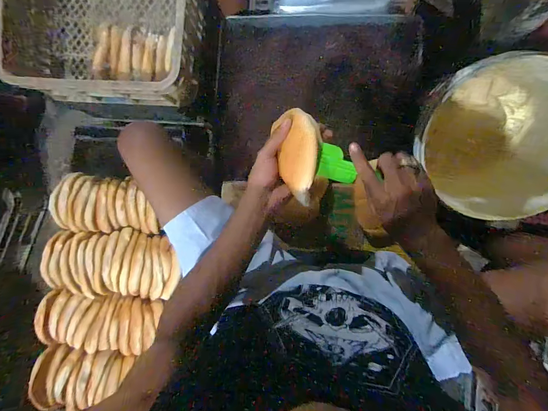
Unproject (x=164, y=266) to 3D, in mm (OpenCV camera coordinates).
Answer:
(-298, 165, 840)

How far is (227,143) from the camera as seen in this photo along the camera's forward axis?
85.8cm

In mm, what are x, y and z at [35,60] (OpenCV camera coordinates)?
(-601, -366, 778)

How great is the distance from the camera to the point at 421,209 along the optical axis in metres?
0.594

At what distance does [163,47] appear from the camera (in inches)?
28.02

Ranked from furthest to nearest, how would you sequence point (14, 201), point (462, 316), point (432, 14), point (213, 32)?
point (14, 201) > point (213, 32) > point (432, 14) > point (462, 316)

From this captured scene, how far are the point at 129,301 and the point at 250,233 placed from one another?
57.0 cm

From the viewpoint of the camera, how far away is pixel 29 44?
760 mm

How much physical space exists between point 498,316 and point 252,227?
0.373 meters

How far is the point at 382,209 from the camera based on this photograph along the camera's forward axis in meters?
0.631

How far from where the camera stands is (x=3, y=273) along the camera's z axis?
868 mm

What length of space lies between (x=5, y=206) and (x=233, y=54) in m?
0.745

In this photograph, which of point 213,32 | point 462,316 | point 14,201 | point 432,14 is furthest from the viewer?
point 14,201

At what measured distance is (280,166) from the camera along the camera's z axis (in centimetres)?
45.9

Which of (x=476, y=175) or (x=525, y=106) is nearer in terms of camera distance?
(x=525, y=106)

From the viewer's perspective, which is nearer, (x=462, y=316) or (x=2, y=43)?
(x=462, y=316)

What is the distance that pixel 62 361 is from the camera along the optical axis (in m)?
0.839

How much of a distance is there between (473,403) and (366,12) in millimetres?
784

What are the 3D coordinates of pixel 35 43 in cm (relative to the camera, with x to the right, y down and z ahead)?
(-59.9, -40.7, 77.5)

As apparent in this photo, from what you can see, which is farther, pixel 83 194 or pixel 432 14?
pixel 83 194

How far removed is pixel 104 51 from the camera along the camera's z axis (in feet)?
2.374

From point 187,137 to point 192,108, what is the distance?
77mm

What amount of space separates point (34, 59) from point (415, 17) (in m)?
0.926
